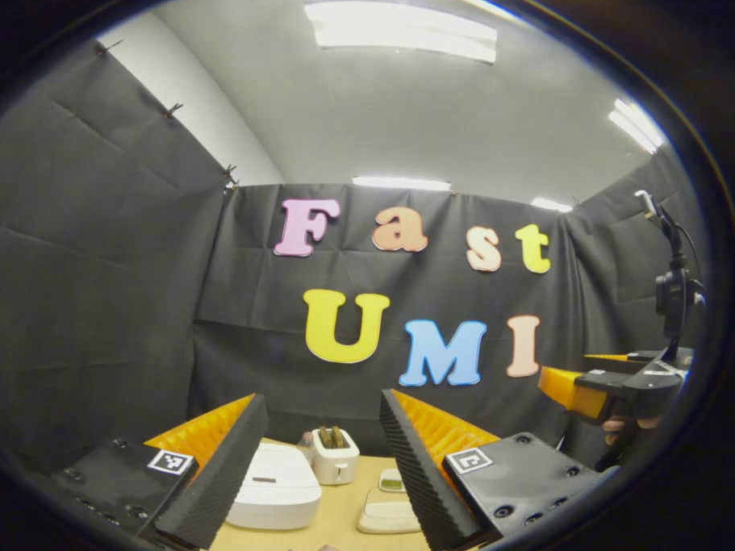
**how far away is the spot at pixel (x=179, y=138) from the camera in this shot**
~893 millimeters.

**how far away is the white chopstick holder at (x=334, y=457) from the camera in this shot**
~626 millimeters.

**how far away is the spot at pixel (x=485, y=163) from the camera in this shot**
~2568 millimeters.

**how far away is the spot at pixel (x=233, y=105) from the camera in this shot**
~1919 millimeters.

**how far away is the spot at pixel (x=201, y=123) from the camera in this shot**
~1487 millimeters.

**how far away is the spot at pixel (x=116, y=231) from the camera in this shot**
~604 millimeters.

